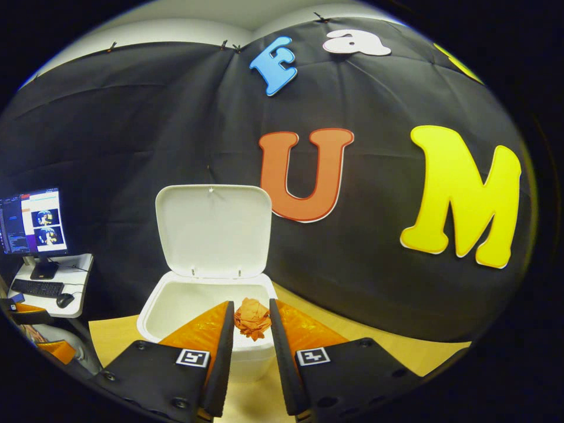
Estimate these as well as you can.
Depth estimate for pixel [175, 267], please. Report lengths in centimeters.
approximately 29.7 cm

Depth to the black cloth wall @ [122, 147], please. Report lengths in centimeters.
approximately 61.5 cm

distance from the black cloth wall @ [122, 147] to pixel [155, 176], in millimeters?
approximately 291 mm

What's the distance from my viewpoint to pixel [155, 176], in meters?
approximately 0.668 m

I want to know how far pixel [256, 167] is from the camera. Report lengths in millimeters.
approximately 646 mm

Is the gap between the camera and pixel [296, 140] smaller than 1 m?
yes

